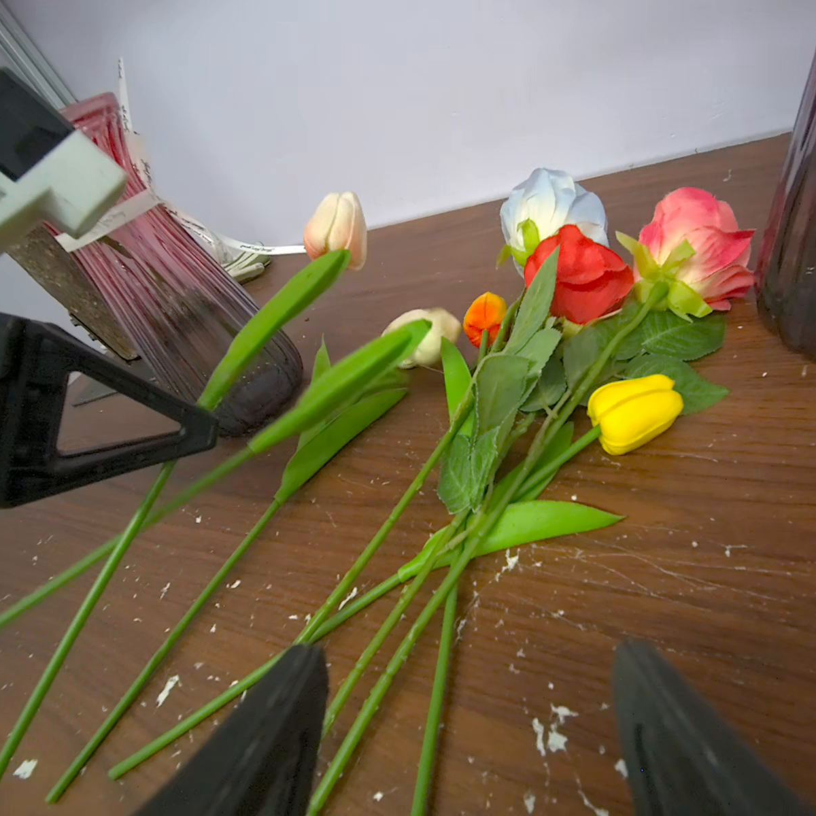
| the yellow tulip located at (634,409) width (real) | 4.1 cm |
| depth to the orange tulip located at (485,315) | 32.3 cm |
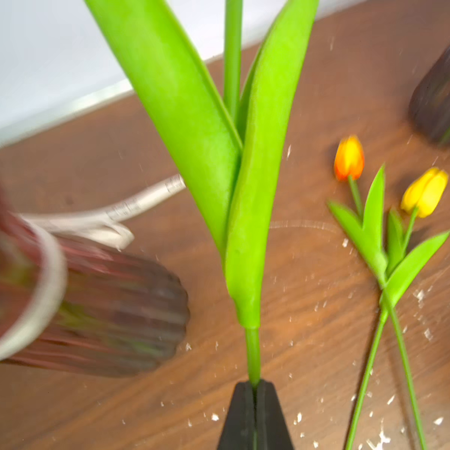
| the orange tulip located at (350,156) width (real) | 3.4 cm |
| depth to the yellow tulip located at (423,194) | 28.2 cm |
